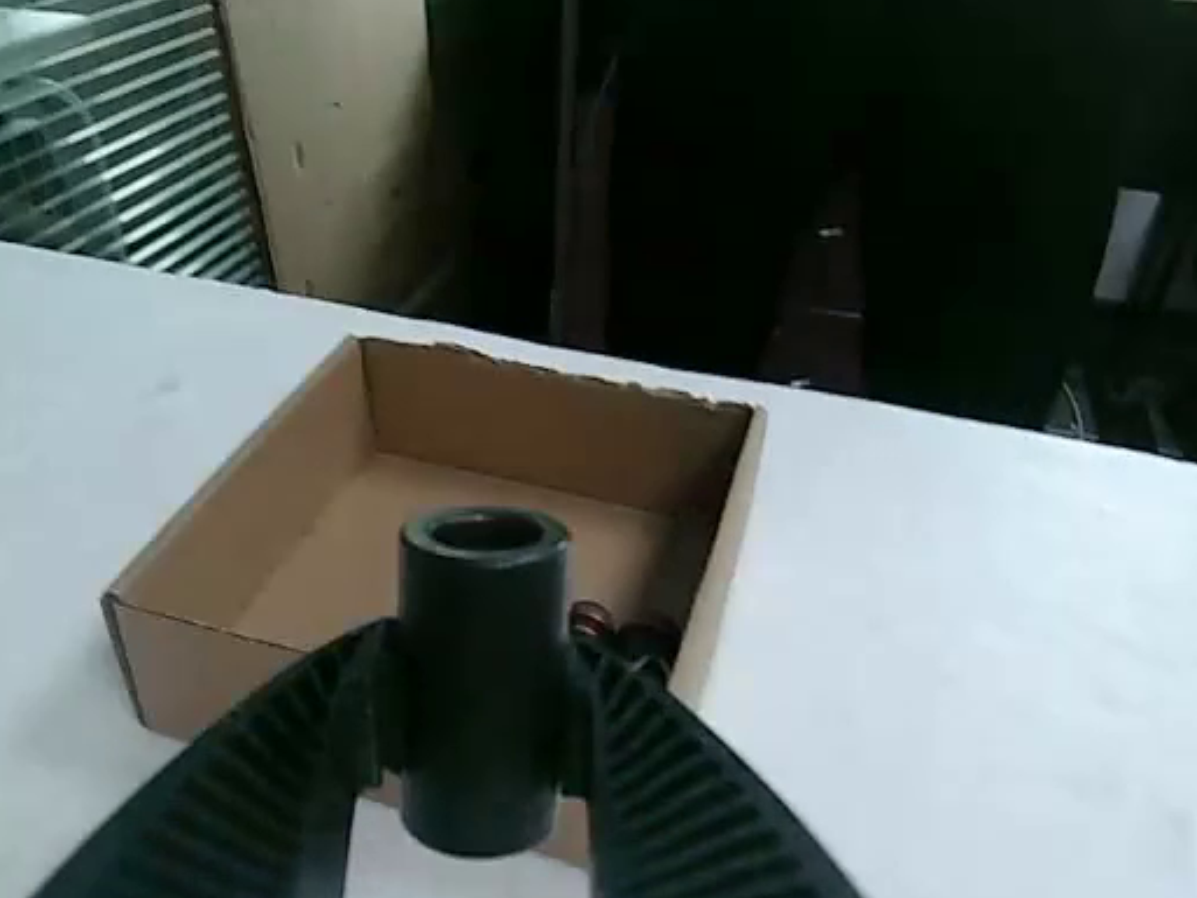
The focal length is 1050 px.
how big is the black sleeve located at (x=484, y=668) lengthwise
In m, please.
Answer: about 0.045 meters
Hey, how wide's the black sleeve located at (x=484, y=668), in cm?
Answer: about 2.3 centimeters
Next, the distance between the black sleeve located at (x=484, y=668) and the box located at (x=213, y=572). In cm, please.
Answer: about 21.9 centimeters
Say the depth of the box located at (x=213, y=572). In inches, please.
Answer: about 12.9 inches
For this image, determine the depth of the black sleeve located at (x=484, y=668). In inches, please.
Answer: about 5.0 inches
